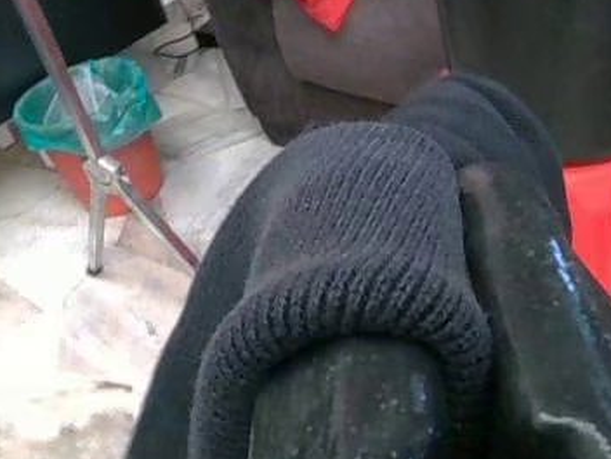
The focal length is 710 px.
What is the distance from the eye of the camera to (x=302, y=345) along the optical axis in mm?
60

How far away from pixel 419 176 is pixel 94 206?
1121 mm

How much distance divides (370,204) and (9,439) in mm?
1160

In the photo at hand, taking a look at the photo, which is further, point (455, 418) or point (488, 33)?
point (488, 33)

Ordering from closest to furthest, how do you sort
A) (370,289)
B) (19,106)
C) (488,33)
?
(370,289) < (488,33) < (19,106)

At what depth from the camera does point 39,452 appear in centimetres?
105.3

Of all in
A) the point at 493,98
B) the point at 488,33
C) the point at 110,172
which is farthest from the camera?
the point at 110,172

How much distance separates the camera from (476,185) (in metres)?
0.08

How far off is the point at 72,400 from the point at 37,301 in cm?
27.1

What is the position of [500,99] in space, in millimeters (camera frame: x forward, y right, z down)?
(145, 41, -27)

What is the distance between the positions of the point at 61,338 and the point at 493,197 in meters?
1.24

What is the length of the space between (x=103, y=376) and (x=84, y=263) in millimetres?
306

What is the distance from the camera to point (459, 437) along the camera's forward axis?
60 mm

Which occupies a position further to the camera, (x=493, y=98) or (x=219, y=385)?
(x=493, y=98)

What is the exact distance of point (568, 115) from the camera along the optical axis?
0.60 meters

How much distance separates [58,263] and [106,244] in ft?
0.32

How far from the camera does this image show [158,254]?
1.35m

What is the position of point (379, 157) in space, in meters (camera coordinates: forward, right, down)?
(0.074, 0.008, -0.008)

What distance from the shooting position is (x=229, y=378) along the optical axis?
6.3 cm

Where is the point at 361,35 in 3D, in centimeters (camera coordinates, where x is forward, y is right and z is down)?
(110.7, 9.0, -30.8)

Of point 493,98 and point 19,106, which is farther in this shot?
point 19,106

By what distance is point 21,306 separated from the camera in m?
1.31

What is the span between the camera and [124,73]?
142.8 cm
